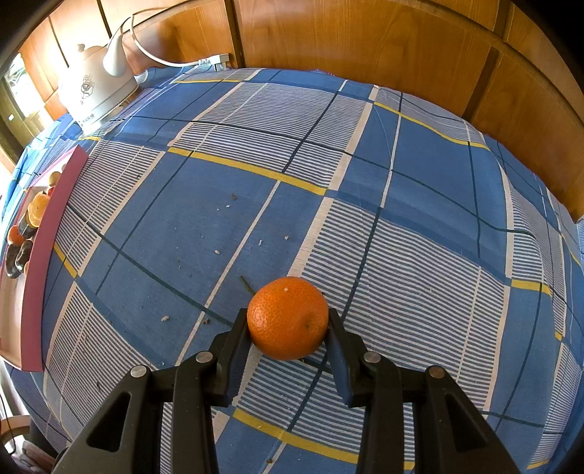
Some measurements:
The surface at column 262, row 170 is it farther from camera than the surface at column 133, row 318?
Yep
Give the depth of the surface at column 376, row 103 relative to the camera. (in centimetres)
20.3
What's the camera's distance to the surface at column 200, row 220 (centimetres)?
15.5
Depth of the surface at column 260, row 361 from the viewer (centimetres)?
11.6
Report the point-to-point distance between the surface at column 200, row 220 and the surface at column 260, row 361. (in centimetres)
10.5
Give the depth of the surface at column 334, row 362 relative to the camera. (in centimetres)
8.8
How far does the camera sit from the surface at column 368, row 257 (centimetres)?
13.7
